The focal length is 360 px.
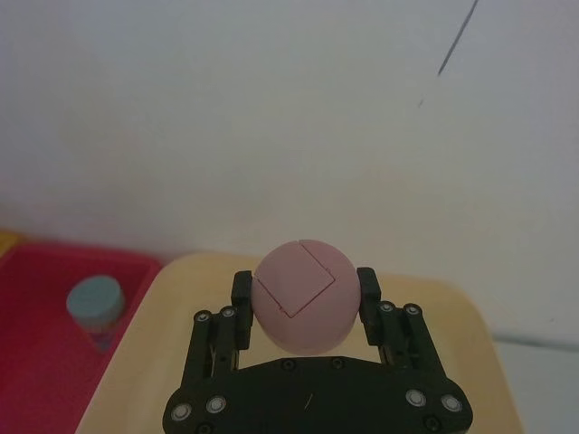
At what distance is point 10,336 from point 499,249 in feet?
1.777

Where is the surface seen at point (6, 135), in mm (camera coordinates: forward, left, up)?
(346, 280, 80)

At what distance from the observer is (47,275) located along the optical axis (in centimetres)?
42.6

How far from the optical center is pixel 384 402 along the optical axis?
0.327 feet

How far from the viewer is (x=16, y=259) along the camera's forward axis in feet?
1.325

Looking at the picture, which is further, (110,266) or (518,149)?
(110,266)

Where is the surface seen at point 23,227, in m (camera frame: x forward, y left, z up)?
(0.429, 0.327, -0.013)

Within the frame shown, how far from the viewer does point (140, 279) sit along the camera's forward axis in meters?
0.416

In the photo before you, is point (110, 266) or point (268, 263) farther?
point (110, 266)

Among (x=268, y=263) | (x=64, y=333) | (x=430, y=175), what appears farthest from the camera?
(x=64, y=333)

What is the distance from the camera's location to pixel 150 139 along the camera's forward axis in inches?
13.21

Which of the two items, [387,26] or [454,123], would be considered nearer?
[387,26]

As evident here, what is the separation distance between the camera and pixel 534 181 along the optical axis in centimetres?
31.4

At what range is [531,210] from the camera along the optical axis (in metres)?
0.333

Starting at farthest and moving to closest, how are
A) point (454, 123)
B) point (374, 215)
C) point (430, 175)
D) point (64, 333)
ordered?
point (64, 333), point (374, 215), point (430, 175), point (454, 123)

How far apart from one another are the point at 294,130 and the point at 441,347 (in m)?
0.303

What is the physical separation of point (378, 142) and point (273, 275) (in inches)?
7.68

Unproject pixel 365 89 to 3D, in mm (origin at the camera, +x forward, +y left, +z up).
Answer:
(285, -59, 102)

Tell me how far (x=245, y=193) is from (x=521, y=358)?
0.390m

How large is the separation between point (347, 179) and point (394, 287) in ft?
0.523

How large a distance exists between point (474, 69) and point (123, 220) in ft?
1.239

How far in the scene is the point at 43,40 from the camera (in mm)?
283

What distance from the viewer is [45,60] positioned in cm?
29.3
